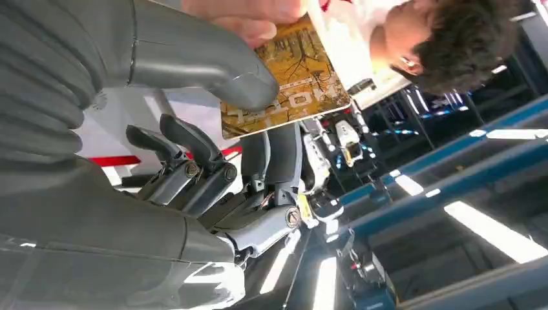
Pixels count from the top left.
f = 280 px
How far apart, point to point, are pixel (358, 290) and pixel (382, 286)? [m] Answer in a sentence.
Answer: From pixel (358, 290) to pixel (382, 286) it is 0.17 m.
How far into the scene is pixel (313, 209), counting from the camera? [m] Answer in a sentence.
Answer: The distance between the lens and pixel (313, 209) is 2.07 m.
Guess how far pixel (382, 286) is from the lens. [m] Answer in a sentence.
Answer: The z-distance from the camera to pixel (382, 286) is 1.92 m.
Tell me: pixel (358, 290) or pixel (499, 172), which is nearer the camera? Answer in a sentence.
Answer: Comparing pixel (358, 290) with pixel (499, 172), the nearer to the camera is pixel (358, 290).
